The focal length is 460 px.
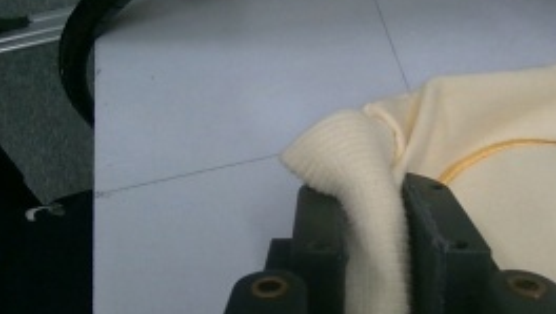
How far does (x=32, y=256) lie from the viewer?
251 millimetres

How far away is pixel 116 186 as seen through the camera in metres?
0.152

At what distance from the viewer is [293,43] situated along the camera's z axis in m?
0.170

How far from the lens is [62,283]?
0.780 ft

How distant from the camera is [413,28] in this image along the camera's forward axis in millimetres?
167

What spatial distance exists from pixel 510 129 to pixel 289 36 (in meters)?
0.089

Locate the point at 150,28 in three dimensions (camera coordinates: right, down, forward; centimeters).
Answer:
(-4.7, -4.8, 18.3)

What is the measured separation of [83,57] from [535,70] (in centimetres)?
15.7

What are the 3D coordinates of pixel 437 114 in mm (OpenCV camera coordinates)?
(41, -11, 116)

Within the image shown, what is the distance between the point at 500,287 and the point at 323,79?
10.9cm

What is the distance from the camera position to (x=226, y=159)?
0.496ft

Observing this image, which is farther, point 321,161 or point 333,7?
point 333,7

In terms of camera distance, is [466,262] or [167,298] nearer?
[466,262]

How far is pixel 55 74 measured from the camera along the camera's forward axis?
3.422ft

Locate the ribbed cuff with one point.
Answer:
[356,209]

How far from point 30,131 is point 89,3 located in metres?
0.915

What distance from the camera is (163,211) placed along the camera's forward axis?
0.477 feet

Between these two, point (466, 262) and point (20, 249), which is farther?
point (20, 249)
